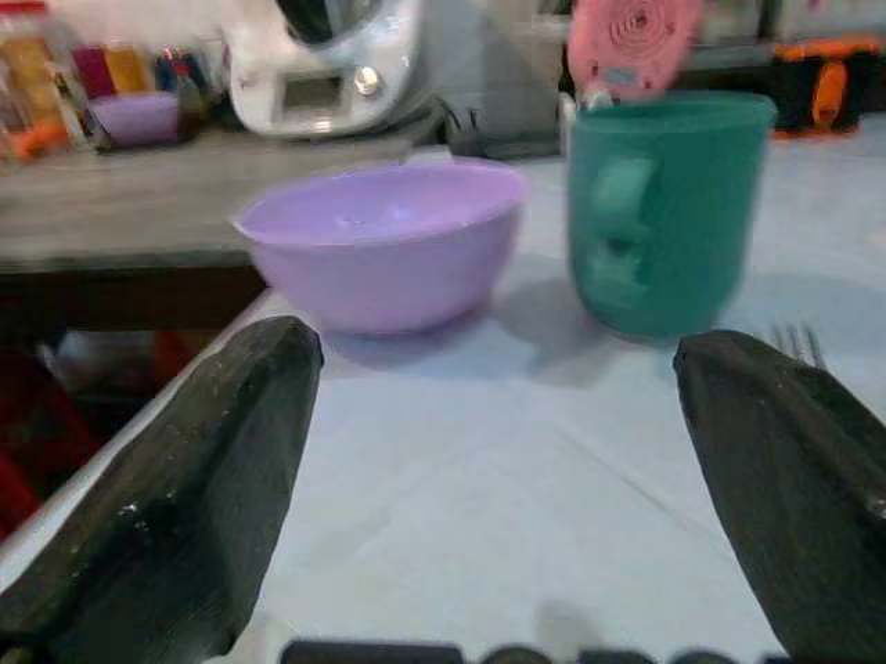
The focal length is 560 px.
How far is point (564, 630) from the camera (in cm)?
13.7
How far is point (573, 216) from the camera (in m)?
0.242
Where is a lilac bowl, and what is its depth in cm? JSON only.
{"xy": [389, 249], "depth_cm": 21.6}
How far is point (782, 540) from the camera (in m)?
0.071
